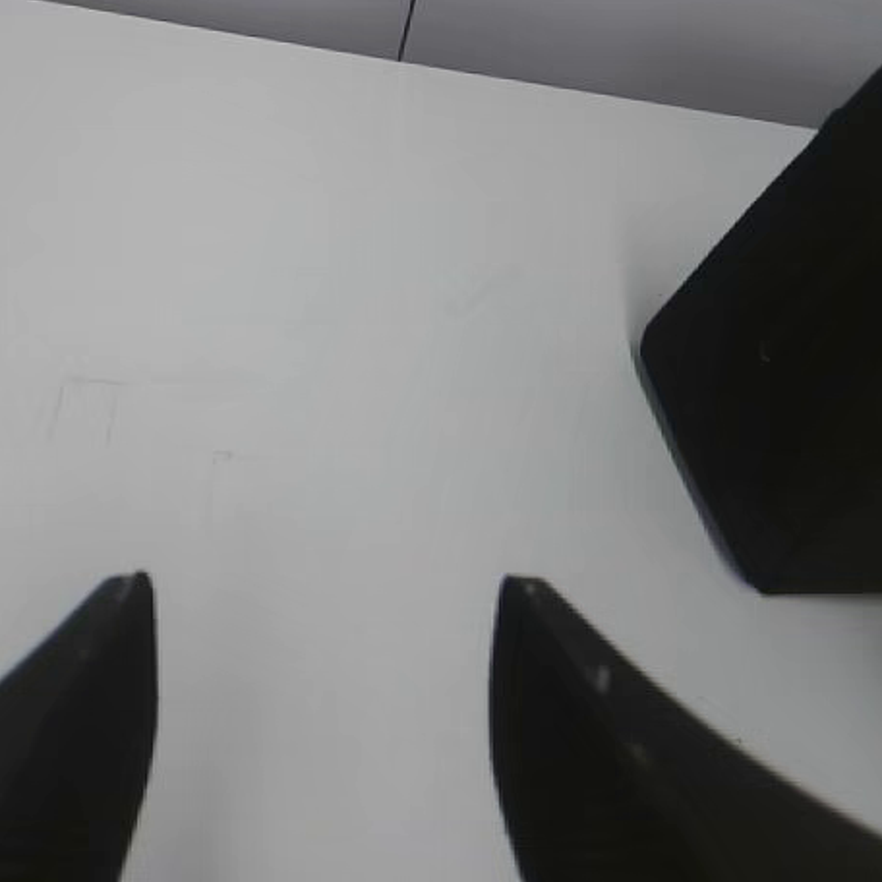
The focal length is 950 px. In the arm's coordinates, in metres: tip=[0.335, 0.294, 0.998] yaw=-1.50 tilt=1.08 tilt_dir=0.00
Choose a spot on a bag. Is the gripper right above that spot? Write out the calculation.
Bag: pixel (809, 382)
Where the gripper would land: below the picture
Offset right in the picture ≈ 0.206 m
Offset up in the picture ≈ 0.190 m
Picture right, in the arm's axes = (cos(yaw), sin(yaw)) = (cos(-1.50), sin(-1.50)) = (0.071, -0.997)
Picture up, in the arm's axes = (-sin(yaw), cos(yaw)) = (0.997, 0.071)
Move = offset right × picture right + offset up × picture up = 0.206 × (0.071, -0.997) + 0.190 × (0.997, 0.071) = (0.204, -0.192) m
Goal = tip + move = (0.335, 0.294) + (0.204, -0.192) = (0.539, 0.102) m
Distance to move = √(0.204² + (-0.192)²) = 0.280 m
Lined up (within 0.02 m)? 0.280 ≥ 0.02, so no
